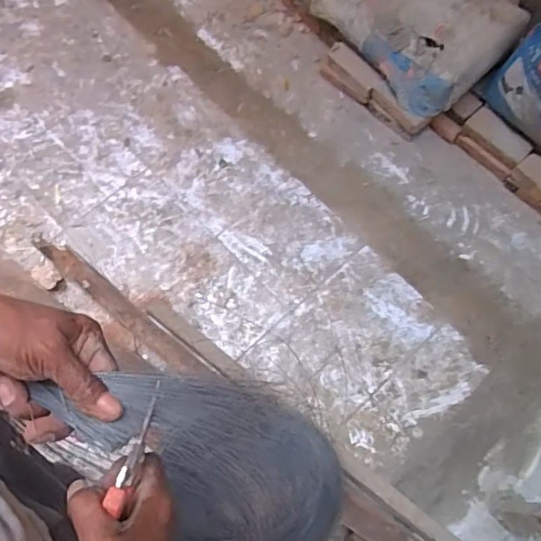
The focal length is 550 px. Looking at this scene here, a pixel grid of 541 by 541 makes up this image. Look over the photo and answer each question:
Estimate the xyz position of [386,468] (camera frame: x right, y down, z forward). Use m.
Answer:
(0.276, 0.473, 1.290)

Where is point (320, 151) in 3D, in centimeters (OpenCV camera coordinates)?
(14.3, -34.5, 159.5)

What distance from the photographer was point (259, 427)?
3.632 ft

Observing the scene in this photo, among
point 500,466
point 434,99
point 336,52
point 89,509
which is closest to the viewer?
point 89,509

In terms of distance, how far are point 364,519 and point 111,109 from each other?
1281mm

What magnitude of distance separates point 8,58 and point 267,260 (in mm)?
1015

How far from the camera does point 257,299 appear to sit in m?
1.44

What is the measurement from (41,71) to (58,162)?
0.31 m

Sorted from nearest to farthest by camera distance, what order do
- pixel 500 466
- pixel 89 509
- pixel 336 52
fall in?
pixel 89 509 < pixel 500 466 < pixel 336 52

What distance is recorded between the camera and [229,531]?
3.516 feet

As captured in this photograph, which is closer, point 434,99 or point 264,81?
point 434,99

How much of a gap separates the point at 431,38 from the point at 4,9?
1295 mm

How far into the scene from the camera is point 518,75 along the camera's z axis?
140.3cm

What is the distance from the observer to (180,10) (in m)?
1.72

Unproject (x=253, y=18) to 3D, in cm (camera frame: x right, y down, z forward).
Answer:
(-5.5, -78.1, 171.0)

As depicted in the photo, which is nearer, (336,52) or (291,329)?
(291,329)

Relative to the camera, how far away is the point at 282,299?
1.44m

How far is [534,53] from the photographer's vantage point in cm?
133.9

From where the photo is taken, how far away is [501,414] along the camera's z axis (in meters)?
1.35

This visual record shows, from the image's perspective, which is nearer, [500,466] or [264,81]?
[500,466]

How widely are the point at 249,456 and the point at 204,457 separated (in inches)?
3.51

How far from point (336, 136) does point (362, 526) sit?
1039 mm

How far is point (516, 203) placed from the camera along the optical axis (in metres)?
1.53
